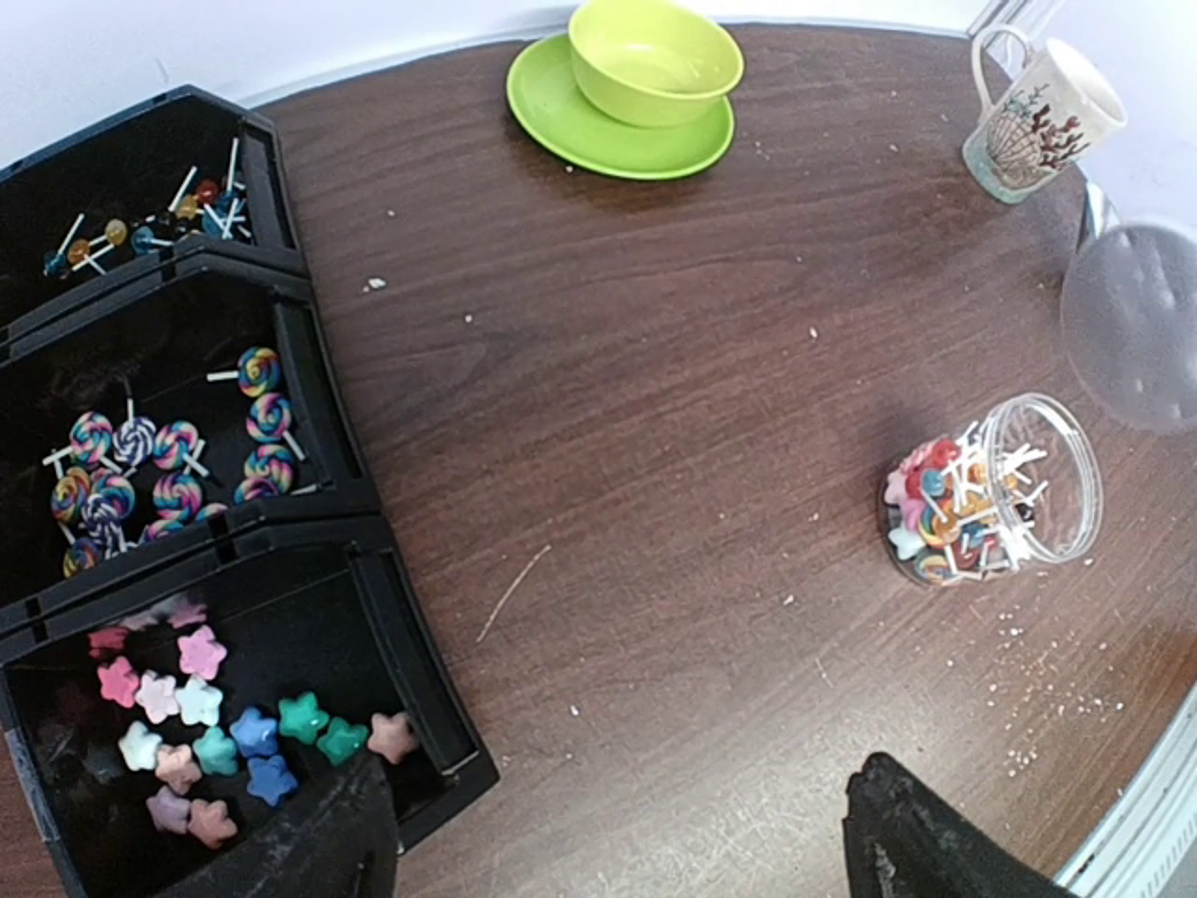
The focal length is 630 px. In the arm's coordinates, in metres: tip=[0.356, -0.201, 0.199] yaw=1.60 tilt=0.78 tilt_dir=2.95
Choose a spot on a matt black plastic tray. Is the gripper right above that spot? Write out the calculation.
Matt black plastic tray: at (313, 608)
Going straight down, the gripper lands at: (532, 717)
Offset right in the picture ~ -0.102 m
Offset up in the picture ~ 0.042 m
Picture right, in the arm's axes = (cos(yaw), sin(yaw)) = (cos(1.60), sin(1.60)) = (-0.029, 1.000)
Picture up, in the arm's axes = (-sin(yaw), cos(yaw)) = (-1.000, -0.029)
Move = offset right * picture right + offset up * picture up = -0.102 * (-0.029, 1.000) + 0.042 * (-1.000, -0.029) = (-0.039, -0.103) m
New position = tip + move = (0.356, -0.201) + (-0.039, -0.103) = (0.317, -0.304) m
Length of the move = sqrt((-0.039)**2 + (-0.103)**2) = 0.110 m
Lined up (within 0.02 m)? 0.110 >= 0.02, so no
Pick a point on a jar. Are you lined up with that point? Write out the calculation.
Jar: at (995, 496)
Going straight down, the gripper lands at: (532, 717)
Offset right in the picture ~ 0.198 m
Offset up in the picture ~ 0.091 m
Picture right, in the arm's axes = (cos(yaw), sin(yaw)) = (cos(1.60), sin(1.60)) = (-0.029, 1.000)
Picture up, in the arm's axes = (-sin(yaw), cos(yaw)) = (-1.000, -0.029)
Move = offset right * picture right + offset up * picture up = 0.198 * (-0.029, 1.000) + 0.091 * (-1.000, -0.029) = (-0.097, 0.195) m
New position = tip + move = (0.356, -0.201) + (-0.097, 0.195) = (0.259, -0.006) m
Length of the move = sqrt((-0.097)**2 + 0.195**2) = 0.218 m
Lined up (within 0.02 m)? 0.218 >= 0.02, so no
